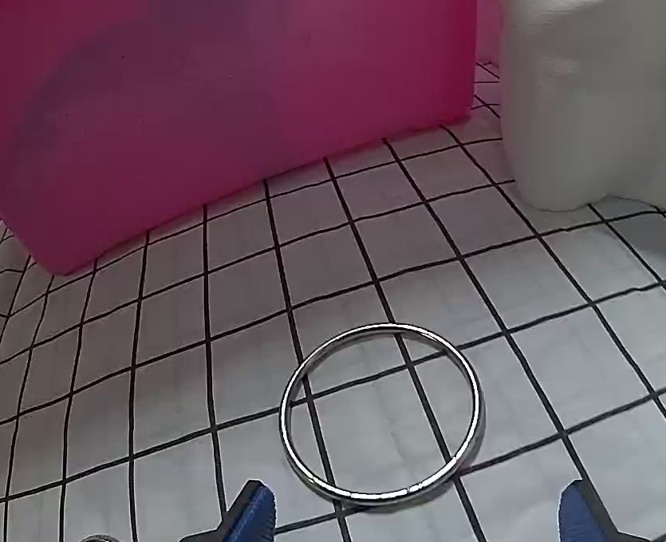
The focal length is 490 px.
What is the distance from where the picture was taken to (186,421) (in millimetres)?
182

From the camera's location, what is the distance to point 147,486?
0.540ft

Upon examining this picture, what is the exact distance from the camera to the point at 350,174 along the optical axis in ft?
0.92

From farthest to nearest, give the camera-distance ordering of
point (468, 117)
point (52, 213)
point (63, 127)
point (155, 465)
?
point (468, 117) > point (52, 213) > point (63, 127) > point (155, 465)

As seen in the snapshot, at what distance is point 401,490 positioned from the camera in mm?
139

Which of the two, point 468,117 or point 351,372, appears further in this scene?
point 468,117

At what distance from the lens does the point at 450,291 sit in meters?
0.20

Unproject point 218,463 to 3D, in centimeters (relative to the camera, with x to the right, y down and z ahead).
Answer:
(-4.3, 6.7, 16.5)

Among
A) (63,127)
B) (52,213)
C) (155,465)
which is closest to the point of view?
(155,465)

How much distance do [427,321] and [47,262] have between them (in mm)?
239

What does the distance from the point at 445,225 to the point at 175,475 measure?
0.16m

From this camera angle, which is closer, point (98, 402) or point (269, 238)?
point (98, 402)

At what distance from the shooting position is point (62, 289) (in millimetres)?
278

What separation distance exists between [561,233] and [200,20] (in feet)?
0.66

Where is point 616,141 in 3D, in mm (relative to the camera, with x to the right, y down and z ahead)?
(125, -66, 195)

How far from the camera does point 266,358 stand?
0.20 meters

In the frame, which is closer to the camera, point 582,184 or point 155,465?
point 155,465

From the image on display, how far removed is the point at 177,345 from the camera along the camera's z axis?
21.4 centimetres

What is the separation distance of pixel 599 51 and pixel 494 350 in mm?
130

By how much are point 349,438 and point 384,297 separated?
6.5 centimetres

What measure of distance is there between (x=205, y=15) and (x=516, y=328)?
20.1cm

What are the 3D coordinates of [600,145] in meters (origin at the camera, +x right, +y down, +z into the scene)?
(0.117, -0.063, 0.196)

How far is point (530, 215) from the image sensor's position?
0.22 meters
